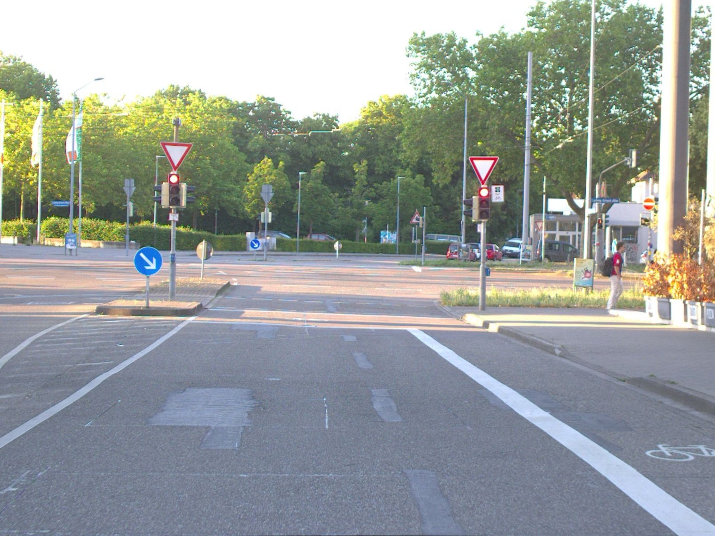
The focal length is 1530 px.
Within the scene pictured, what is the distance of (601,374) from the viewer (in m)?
18.8

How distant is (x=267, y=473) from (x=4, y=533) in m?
2.46

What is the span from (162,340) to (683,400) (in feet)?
34.0

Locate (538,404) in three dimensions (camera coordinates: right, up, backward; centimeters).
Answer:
(176, -131, -1488)

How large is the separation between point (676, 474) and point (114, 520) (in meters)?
3.90

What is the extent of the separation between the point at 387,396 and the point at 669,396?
2.95 m

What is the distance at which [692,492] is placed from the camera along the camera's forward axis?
9485 mm

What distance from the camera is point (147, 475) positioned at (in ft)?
32.6

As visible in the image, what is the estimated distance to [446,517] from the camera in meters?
8.66

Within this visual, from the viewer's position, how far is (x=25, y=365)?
18648mm

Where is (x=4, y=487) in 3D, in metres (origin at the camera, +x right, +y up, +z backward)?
(-2.16, -1.33, -9.38)

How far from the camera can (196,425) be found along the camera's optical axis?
1276 centimetres

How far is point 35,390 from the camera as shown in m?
15.6

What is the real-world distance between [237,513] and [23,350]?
13.2 m

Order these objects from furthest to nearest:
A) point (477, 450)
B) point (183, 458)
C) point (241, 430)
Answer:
point (241, 430) → point (477, 450) → point (183, 458)

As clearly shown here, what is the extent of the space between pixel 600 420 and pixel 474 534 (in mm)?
5556

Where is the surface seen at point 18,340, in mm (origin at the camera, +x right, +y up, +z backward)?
(-5163, -1098, -23270)

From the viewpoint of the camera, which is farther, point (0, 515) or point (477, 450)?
point (477, 450)

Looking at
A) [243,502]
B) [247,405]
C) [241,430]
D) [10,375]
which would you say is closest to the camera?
[243,502]

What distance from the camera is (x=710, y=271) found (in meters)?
28.6

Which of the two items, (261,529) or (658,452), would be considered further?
(658,452)

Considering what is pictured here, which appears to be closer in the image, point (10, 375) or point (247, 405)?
point (247, 405)

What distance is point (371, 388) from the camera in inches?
645
